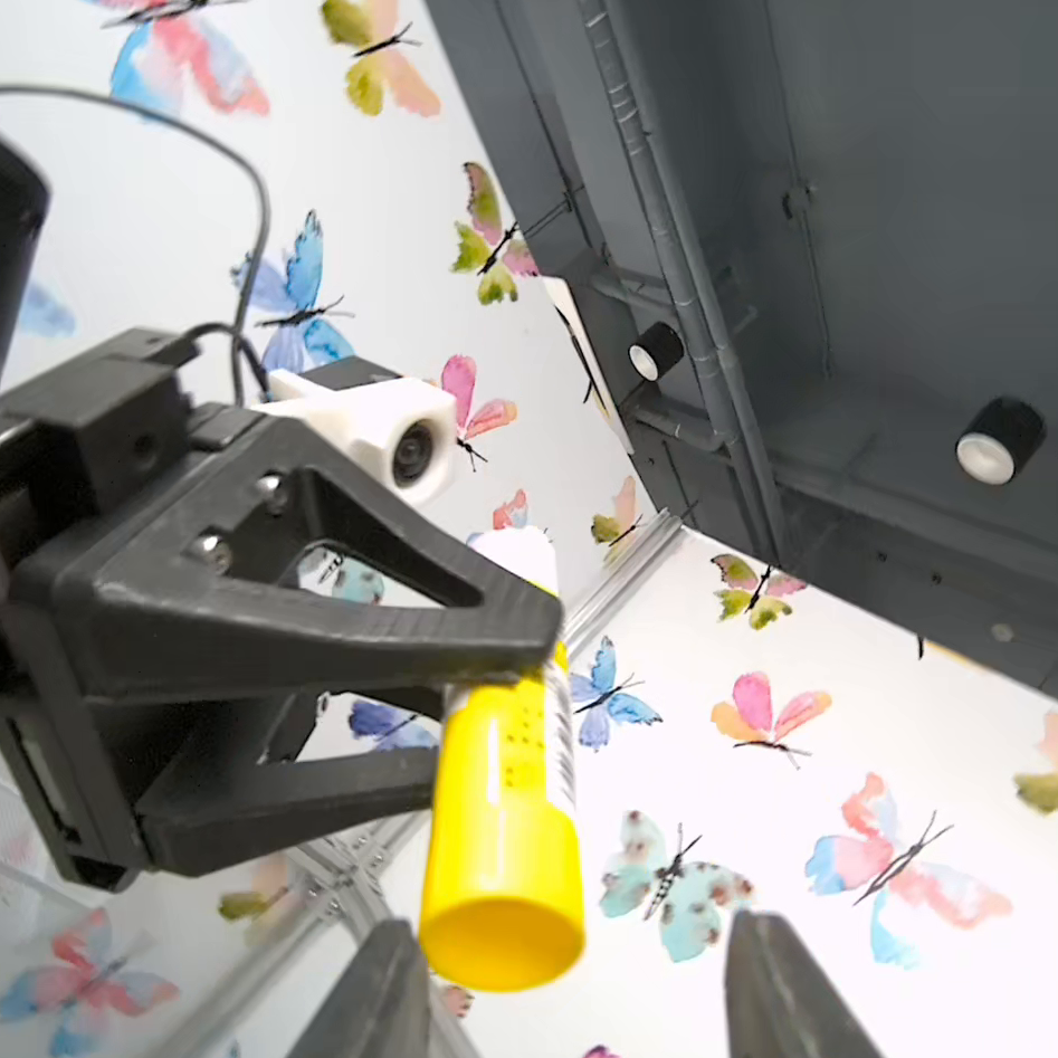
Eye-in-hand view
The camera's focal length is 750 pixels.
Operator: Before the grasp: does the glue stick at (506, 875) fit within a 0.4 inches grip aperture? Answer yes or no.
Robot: No.
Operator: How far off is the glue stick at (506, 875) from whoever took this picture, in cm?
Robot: 10 centimetres.
